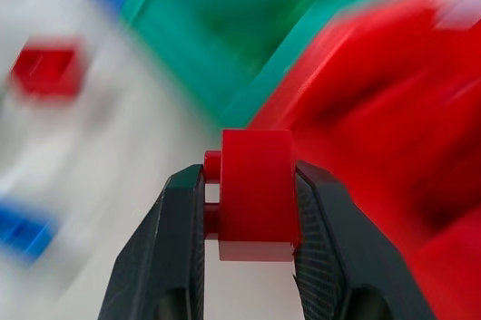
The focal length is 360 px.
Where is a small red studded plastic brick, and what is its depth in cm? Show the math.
Location: (255, 194)
Edges: (249, 129), (253, 260)
Apparent size = sqrt((253 - 249)^2 + (260 - 129)^2) = 131 px
Physical size ≈ 3.4 cm
Distance from the camera = focal length * physical size / apparent size = 360 * 3.4 / 131 = 9.3 cm
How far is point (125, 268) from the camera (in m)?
0.063
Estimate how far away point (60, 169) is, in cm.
19.3
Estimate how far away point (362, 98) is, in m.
0.170
